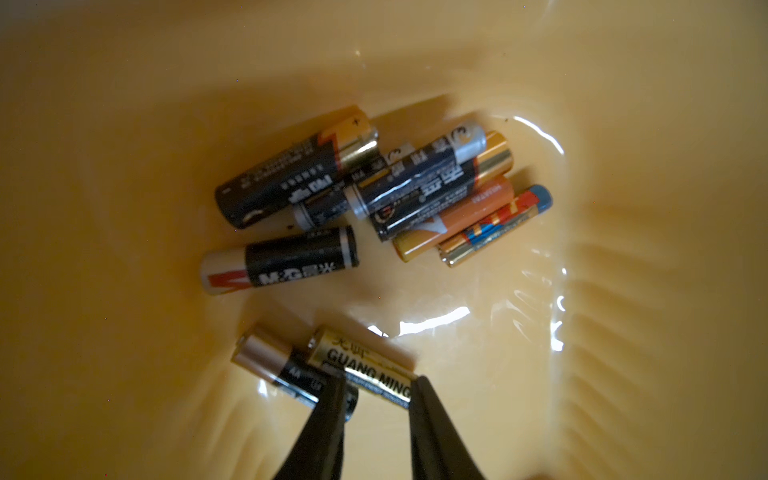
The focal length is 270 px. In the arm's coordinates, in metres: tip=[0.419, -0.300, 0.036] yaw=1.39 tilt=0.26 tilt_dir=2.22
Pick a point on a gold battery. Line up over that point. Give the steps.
Gold battery: at (372, 371)
Spot straight below the gripper: (375, 361)
Offset right in the picture ≈ -0.001 m
Offset up in the picture ≈ -0.003 m
Picture right, in the arm's axes = (cos(yaw), sin(yaw)) = (cos(1.39), sin(1.39)) = (0.180, 0.984)
Picture up, in the arm's axes = (-sin(yaw), cos(yaw)) = (-0.984, 0.180)
Move = offset right · picture right + offset up · picture up = -0.001 · (0.180, 0.984) + (-0.003) · (-0.984, 0.180) = (0.003, -0.002) m
Target = tip + move = (0.419, -0.300) + (0.003, -0.002) = (0.422, -0.302) m
Length of the move = √(0.003² + (-0.002)²) = 0.004 m
Lined up before moving (within 0.02 m)? 0.004 < 0.02, so yes
